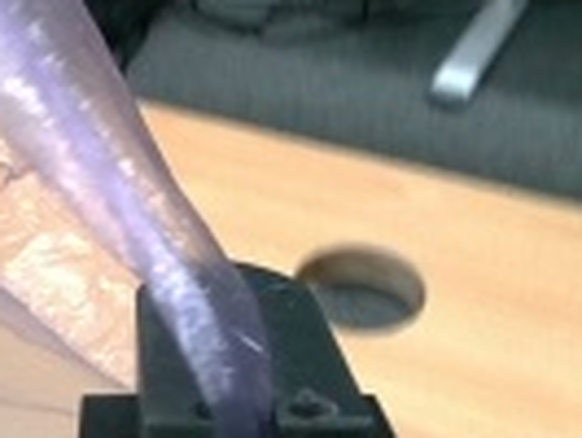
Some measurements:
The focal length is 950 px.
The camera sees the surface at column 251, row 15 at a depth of 193 cm.
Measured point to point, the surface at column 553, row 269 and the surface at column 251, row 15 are 161 cm apart.
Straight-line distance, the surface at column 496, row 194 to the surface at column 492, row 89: 137 cm.
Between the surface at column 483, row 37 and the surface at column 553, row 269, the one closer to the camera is the surface at column 553, row 269.
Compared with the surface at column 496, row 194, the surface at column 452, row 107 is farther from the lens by 128 cm.
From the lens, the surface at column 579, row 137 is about 164 cm away.
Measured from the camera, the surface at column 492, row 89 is 175 cm away.
